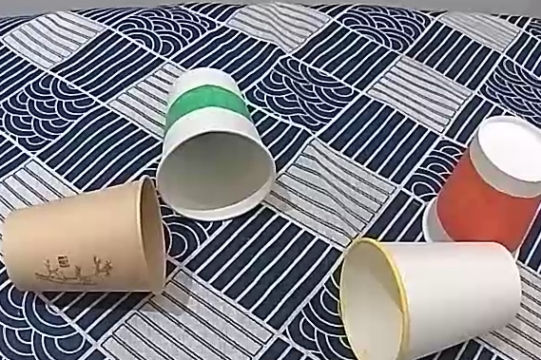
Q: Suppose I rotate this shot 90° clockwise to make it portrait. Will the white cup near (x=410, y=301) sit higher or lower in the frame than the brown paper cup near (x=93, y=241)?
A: lower
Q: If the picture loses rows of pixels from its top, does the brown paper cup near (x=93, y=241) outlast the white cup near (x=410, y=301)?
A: no
